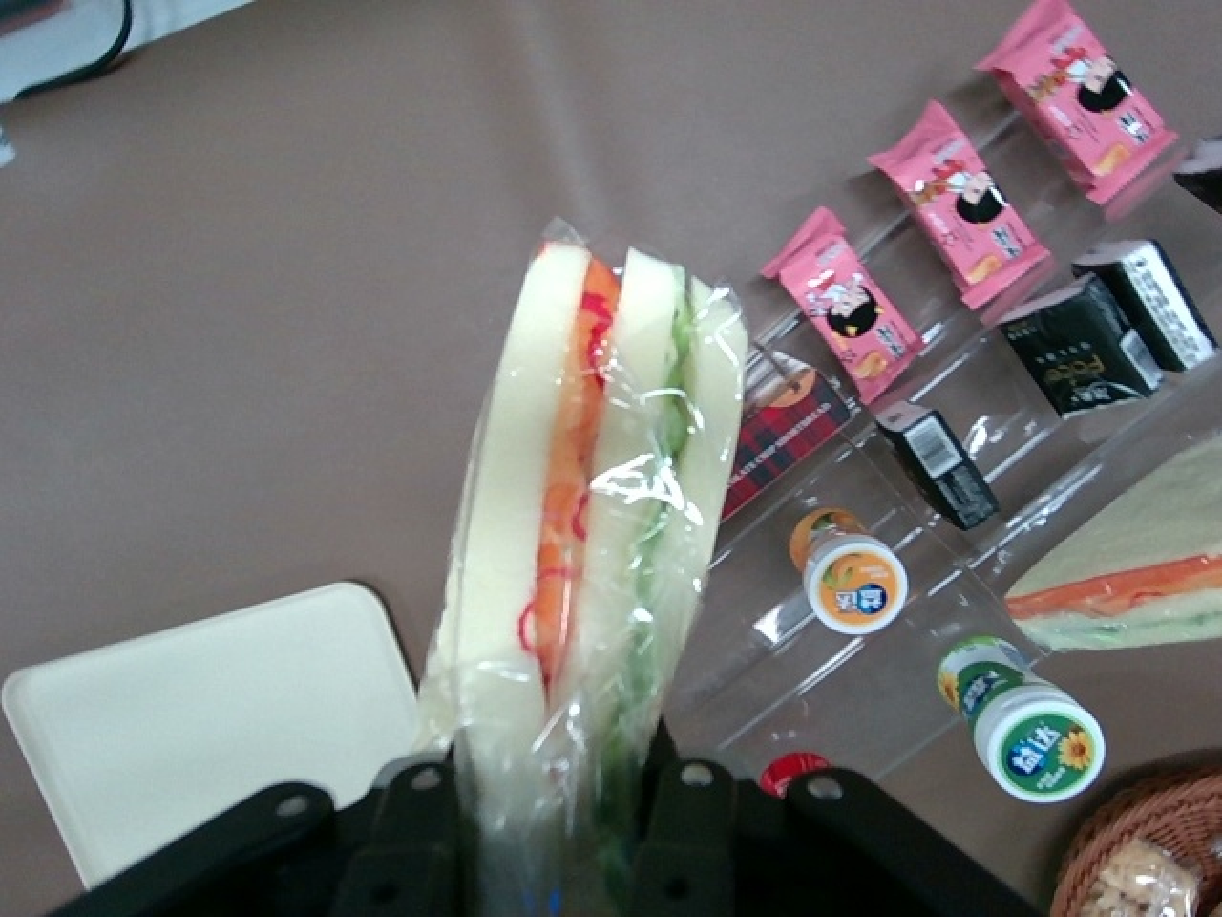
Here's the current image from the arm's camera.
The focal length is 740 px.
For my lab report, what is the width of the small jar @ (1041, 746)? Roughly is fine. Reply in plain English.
roughly 51 mm
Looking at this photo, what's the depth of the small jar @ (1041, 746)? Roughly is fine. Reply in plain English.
Somewhere near 351 mm.
